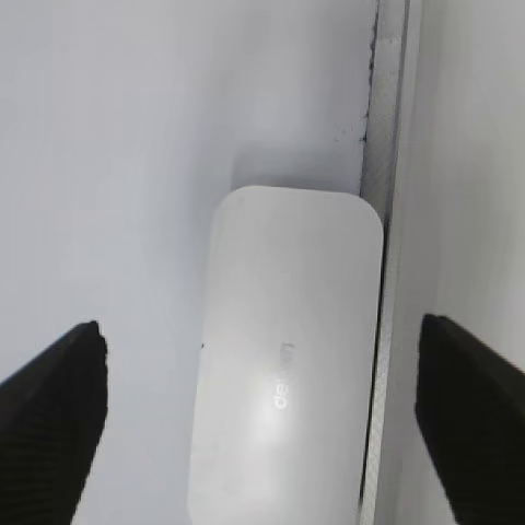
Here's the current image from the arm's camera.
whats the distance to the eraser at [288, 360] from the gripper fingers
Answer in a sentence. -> Measured at the fingertips, my distance to the eraser at [288, 360] is 91 mm.
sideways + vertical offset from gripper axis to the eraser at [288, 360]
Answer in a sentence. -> The in-plane displacement from the gripper axis to the eraser at [288, 360] amounts to 12 mm to the right and 55 mm down.
